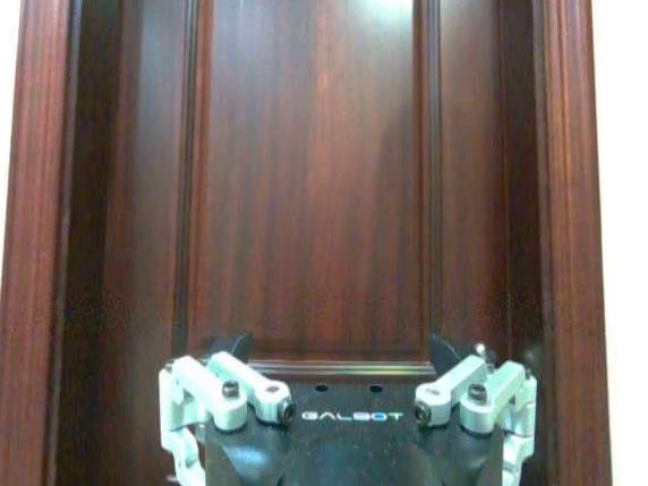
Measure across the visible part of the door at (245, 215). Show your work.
Real size ≈ 81.0 cm
Edge pixels: (8, 215), (597, 215)
Size in the image = 597 - 8 = 589 px
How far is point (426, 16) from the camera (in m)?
0.648
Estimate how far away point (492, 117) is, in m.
0.629
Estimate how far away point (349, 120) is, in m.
0.631
